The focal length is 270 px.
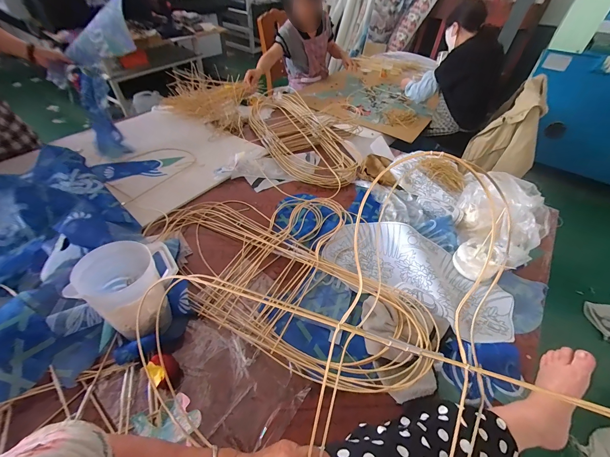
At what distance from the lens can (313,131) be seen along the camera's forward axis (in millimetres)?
1275

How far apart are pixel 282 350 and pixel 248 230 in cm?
41.4

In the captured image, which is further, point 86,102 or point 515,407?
point 86,102

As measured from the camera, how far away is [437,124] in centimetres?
154.2

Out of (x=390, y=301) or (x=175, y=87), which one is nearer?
(x=390, y=301)

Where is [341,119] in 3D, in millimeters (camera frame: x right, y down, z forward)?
(182, -543, 1333)

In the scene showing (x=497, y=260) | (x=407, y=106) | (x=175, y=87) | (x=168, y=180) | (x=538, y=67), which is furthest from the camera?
(x=538, y=67)

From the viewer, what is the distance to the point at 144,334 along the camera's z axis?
576 millimetres

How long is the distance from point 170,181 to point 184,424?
84.3 cm

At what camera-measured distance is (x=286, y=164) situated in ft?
3.605

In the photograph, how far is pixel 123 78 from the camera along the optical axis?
7.338ft

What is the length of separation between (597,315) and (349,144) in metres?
1.579

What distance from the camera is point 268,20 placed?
1873 mm

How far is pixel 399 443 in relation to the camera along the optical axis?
1.351ft

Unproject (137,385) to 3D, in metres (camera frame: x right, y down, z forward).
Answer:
(-0.347, 0.326, 0.555)

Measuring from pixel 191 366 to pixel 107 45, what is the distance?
120.9 centimetres

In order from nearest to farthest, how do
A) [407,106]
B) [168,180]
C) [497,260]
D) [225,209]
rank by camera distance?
1. [497,260]
2. [225,209]
3. [168,180]
4. [407,106]

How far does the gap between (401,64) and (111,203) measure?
214.9 centimetres

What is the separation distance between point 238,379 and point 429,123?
1.634 m

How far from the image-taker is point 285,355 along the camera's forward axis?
1.925 feet

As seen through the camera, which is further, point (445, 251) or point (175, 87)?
point (175, 87)

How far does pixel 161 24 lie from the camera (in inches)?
85.79

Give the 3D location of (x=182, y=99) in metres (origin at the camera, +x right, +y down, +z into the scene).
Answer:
(-0.630, -0.667, 1.380)
